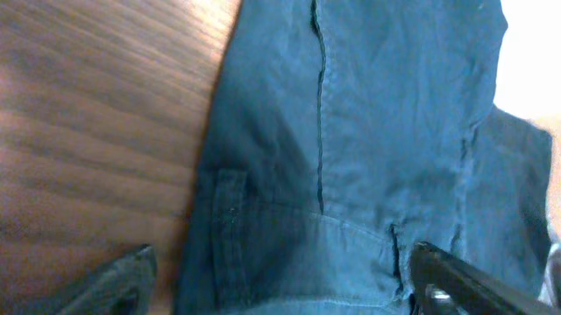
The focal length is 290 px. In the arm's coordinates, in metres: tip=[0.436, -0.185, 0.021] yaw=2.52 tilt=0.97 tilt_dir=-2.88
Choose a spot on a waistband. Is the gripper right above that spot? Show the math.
Waistband: at (289, 236)
Going straight down, the gripper lands at: (224, 251)
Offset right in the image: about 0.039 m
Offset up in the image: about 0.006 m
Image right, in the arm's axes = (cos(yaw), sin(yaw)) = (cos(2.52), sin(2.52)) = (-0.813, 0.582)
Image up, in the arm's axes = (-sin(yaw), cos(yaw)) = (-0.582, -0.813)
Move = offset right * image right + offset up * image up = 0.039 * (-0.813, 0.582) + 0.006 * (-0.582, -0.813) = (-0.035, 0.018) m
New position = tip + move = (0.436, -0.185) + (-0.035, 0.018) = (0.401, -0.167) m
Distance to move = sqrt((-0.035)^2 + 0.018^2) = 0.039 m
Lined up (within 0.02 m)? 0.039 >= 0.02, so no
